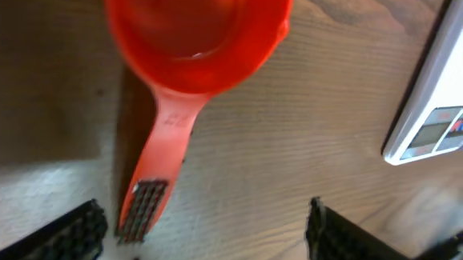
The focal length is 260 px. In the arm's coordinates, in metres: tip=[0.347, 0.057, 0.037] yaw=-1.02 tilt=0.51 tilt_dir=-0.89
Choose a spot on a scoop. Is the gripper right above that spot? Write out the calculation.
Scoop: pixel (199, 30)
Spot straight below the gripper: (173, 175)
Error right in the picture ≈ 0.018 m
Error up in the picture ≈ 0.063 m
Picture right, in the arm's axes = (cos(yaw), sin(yaw)) = (cos(-1.02), sin(-1.02)) = (0.523, -0.852)
Picture up, in the arm's axes = (-sin(yaw), cos(yaw)) = (0.852, 0.523)
Move = error right × picture right + error up × picture up = 0.018 × (0.523, -0.852) + 0.063 × (0.852, 0.523) = (0.063, 0.018) m
New position = tip + move = (0.347, 0.057) + (0.063, 0.018) = (0.410, 0.075) m
Distance to move = √(0.063² + 0.018²) = 0.066 m
Lined up (within 0.02 m)? 0.066 ≥ 0.02, so no
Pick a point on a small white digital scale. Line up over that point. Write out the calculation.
Small white digital scale: pixel (426, 137)
Spot straight below the gripper: (173, 175)
Error right in the picture ≈ 0.251 m
Error up in the picture ≈ -0.033 m (measured in the arm's xy plane; from this camera angle, the point appears above the landing spot)
Picture right, in the arm's axes = (cos(yaw), sin(yaw)) = (cos(-1.02), sin(-1.02)) = (0.523, -0.852)
Picture up, in the arm's axes = (-sin(yaw), cos(yaw)) = (0.852, 0.523)
Move = error right × picture right + error up × picture up = 0.251 × (0.523, -0.852) + (-0.033) × (0.852, 0.523) = (0.103, -0.231) m
New position = tip + move = (0.347, 0.057) + (0.103, -0.231) = (0.450, -0.174) m
Distance to move = √(0.103² + (-0.231)²) = 0.253 m
Lined up before the move (within 0.02 m)? 0.253 ≥ 0.02, so no
